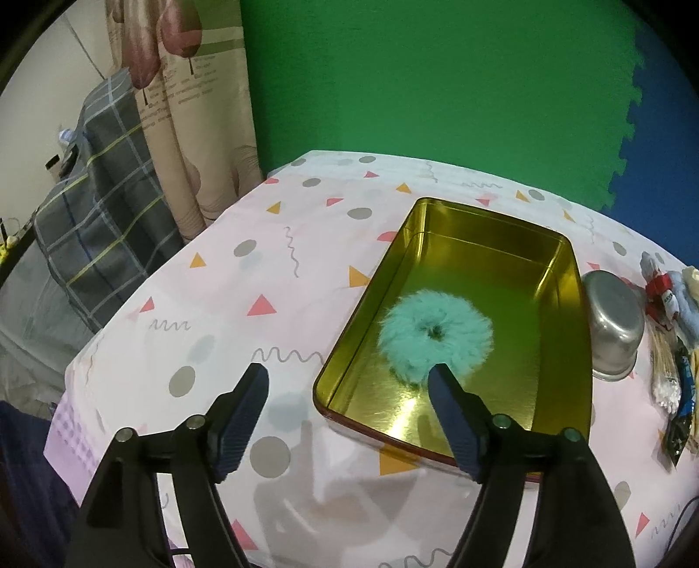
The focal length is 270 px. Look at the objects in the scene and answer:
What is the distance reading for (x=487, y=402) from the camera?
16.8 centimetres

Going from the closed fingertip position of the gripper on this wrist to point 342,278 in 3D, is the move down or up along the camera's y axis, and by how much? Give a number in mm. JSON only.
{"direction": "up", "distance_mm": 52}

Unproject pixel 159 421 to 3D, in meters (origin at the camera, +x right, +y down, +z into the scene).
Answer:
(-0.165, 0.110, 0.175)

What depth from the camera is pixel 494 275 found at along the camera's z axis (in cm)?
24.6

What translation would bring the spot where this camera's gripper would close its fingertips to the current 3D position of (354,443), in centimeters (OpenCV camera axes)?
(0.5, 6.5, 3.4)

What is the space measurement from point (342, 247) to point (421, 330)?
0.144 metres

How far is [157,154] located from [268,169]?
0.334 meters

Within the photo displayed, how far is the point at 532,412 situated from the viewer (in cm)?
15.5

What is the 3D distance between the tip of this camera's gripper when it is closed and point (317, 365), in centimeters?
8.2

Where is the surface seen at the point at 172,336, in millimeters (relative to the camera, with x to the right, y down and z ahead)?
(-182, 42, 236)

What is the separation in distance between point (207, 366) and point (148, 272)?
52.5 centimetres

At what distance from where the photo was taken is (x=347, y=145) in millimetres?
497

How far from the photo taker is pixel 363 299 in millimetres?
183

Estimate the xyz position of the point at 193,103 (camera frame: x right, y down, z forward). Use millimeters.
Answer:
(-247, -308, 296)

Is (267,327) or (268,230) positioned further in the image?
(268,230)

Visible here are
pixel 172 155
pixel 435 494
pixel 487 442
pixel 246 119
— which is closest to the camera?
pixel 487 442

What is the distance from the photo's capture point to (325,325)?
0.231m

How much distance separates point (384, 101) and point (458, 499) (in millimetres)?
556

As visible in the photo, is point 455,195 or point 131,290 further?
point 131,290

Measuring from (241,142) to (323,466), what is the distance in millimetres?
590

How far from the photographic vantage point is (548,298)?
219 mm

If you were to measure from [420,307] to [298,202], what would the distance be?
10.20 inches

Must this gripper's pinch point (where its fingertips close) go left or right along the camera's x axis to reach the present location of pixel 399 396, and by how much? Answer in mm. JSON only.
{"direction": "right", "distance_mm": 38}

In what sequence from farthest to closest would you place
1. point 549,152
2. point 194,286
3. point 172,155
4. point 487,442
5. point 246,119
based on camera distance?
1. point 246,119
2. point 172,155
3. point 549,152
4. point 194,286
5. point 487,442

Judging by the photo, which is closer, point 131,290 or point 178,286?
point 178,286

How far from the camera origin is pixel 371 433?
128 millimetres

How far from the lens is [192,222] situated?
0.450m
